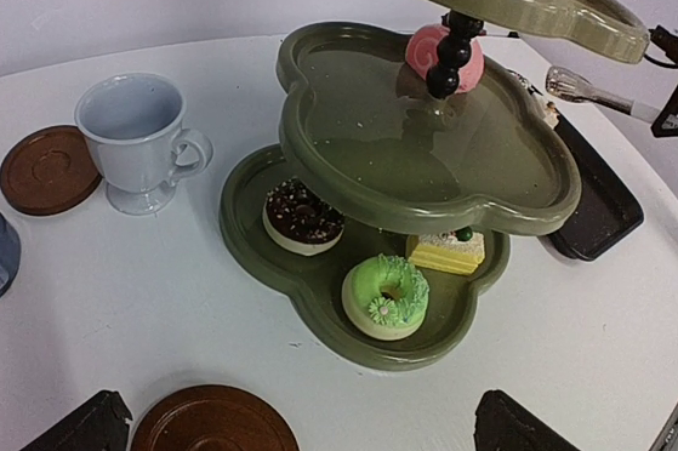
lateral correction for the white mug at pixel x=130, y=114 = left
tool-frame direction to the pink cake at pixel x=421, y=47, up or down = up
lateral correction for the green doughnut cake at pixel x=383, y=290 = right
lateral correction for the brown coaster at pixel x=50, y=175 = left
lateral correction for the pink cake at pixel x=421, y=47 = right
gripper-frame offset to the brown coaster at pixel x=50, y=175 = left: 0.238 metres, down: 0.029 metres, forward: 0.257 metres
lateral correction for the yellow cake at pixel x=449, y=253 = right
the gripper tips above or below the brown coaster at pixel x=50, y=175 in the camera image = below
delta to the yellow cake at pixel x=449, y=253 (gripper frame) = right: 0.125 metres, down: 0.092 metres, forward: 0.226 metres
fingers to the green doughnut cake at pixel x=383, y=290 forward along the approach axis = 0.195 metres
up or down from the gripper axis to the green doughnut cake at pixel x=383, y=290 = down
